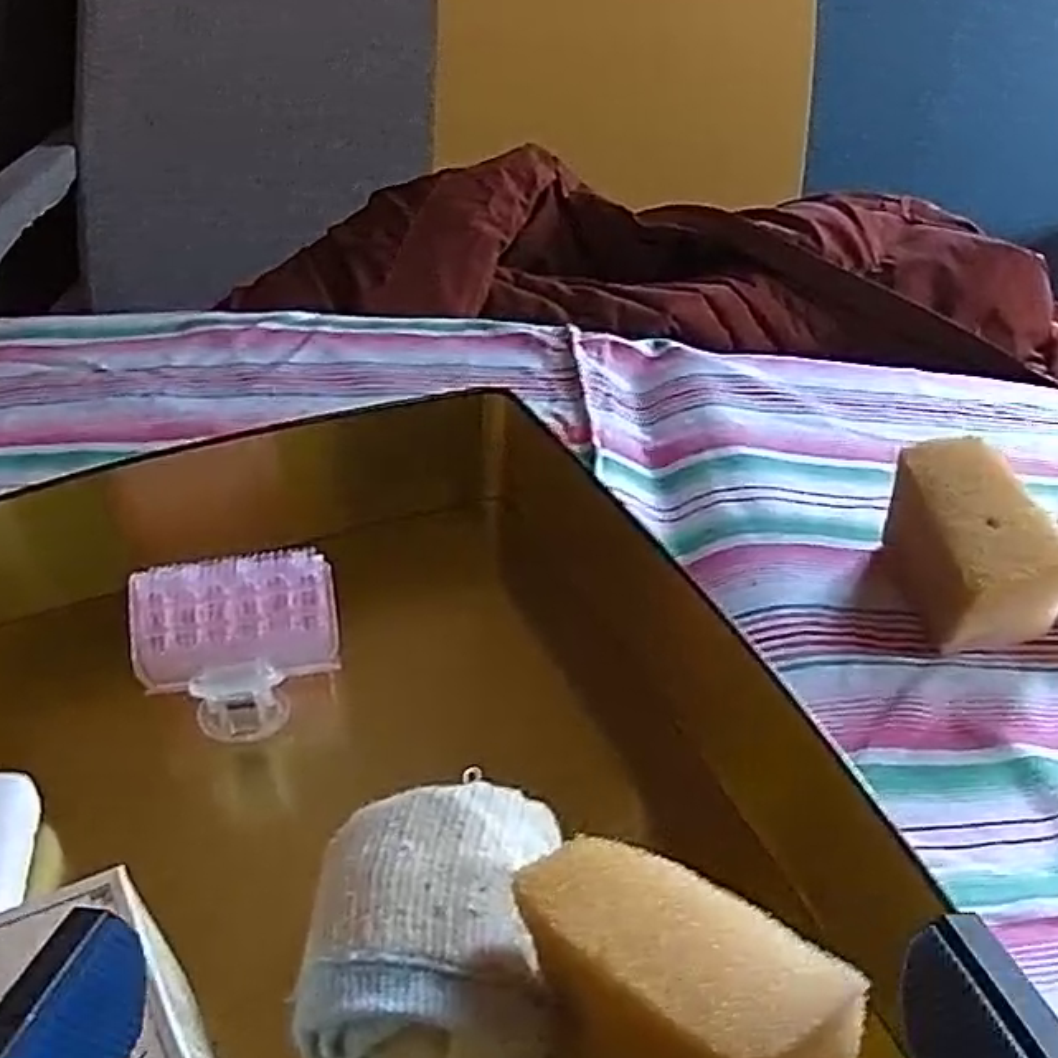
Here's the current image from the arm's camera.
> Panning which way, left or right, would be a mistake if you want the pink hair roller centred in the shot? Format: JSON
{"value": "right"}
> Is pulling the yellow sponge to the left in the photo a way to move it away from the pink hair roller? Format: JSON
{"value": "no"}
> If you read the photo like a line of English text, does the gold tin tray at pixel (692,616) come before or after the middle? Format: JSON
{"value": "after"}
